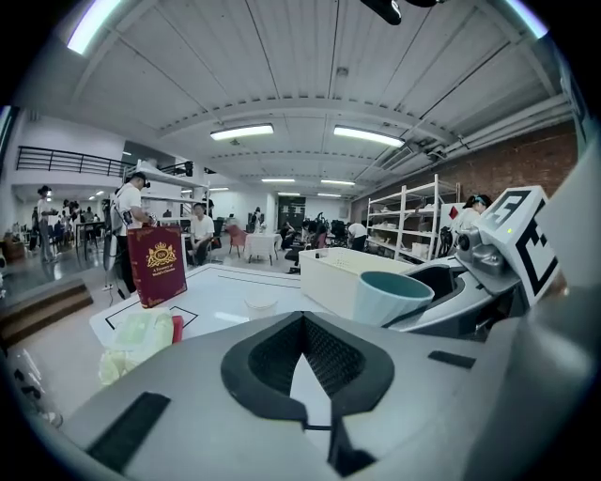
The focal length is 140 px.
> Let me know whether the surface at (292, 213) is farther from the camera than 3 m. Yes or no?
yes
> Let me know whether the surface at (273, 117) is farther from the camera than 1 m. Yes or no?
yes
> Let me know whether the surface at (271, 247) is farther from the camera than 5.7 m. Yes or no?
no
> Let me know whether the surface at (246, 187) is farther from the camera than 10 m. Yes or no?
no
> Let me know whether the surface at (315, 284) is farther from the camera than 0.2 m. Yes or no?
yes
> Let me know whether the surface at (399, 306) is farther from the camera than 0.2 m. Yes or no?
no
